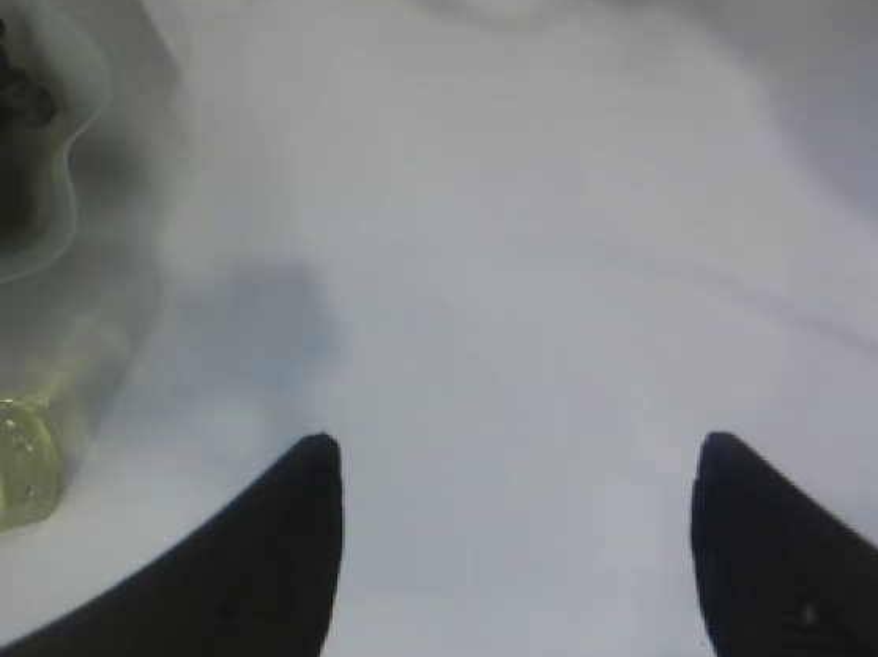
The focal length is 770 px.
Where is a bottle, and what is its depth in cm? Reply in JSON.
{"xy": [24, 475], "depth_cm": 32.9}
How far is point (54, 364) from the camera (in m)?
0.369
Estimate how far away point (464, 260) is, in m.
0.391
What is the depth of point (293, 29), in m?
0.403
